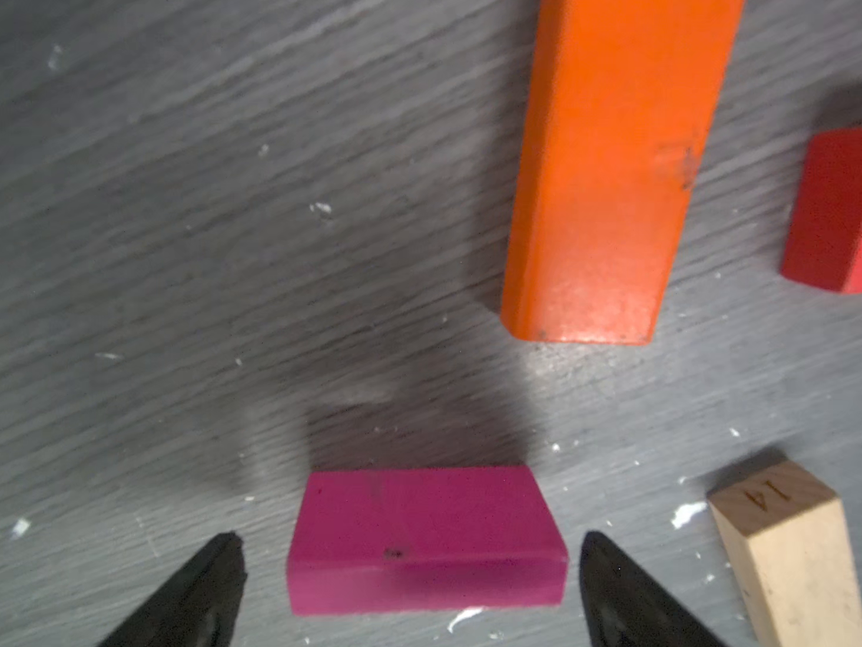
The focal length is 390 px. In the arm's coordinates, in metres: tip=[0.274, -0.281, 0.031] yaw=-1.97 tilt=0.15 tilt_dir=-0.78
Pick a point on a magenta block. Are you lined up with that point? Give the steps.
Magenta block: pixel (423, 538)
Where the gripper would land: (401, 557)
Error right in the image: about 0.005 m
Error up in the image: about 0.011 m
Image right, in the arm's axes = (cos(yaw), sin(yaw)) = (cos(-1.97), sin(-1.97)) = (-0.389, -0.921)
Image up, in the arm's axes = (-sin(yaw), cos(yaw)) = (0.921, -0.389)
Move = error right * image right + error up * image up = 0.005 * (-0.389, -0.921) + 0.011 * (0.921, -0.389) = (0.008, -0.009) m
Target = tip + move = (0.274, -0.281) + (0.008, -0.009) = (0.282, -0.290) m
Length of the move = sqrt(0.008^2 + (-0.009)^2) = 0.012 m
Lined up (within 0.02 m)? 0.012 < 0.02, so yes
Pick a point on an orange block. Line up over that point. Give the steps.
Orange block: pixel (632, 55)
Where the gripper would land: (401, 557)
Error right in the image: about 0.037 m
Error up in the image: about 0.098 m
Image right, in the arm's axes = (cos(yaw), sin(yaw)) = (cos(-1.97), sin(-1.97)) = (-0.389, -0.921)
Image up, in the arm's axes = (-sin(yaw), cos(yaw)) = (0.921, -0.389)
Move = error right * image right + error up * image up = 0.037 * (-0.389, -0.921) + 0.098 * (0.921, -0.389) = (0.076, -0.072) m
Target = tip + move = (0.274, -0.281) + (0.076, -0.072) = (0.350, -0.353) m
Length of the move = sqrt(0.076^2 + (-0.072)^2) = 0.105 m
Lined up to begin with (within 0.02 m)? 0.105 >= 0.02, so no
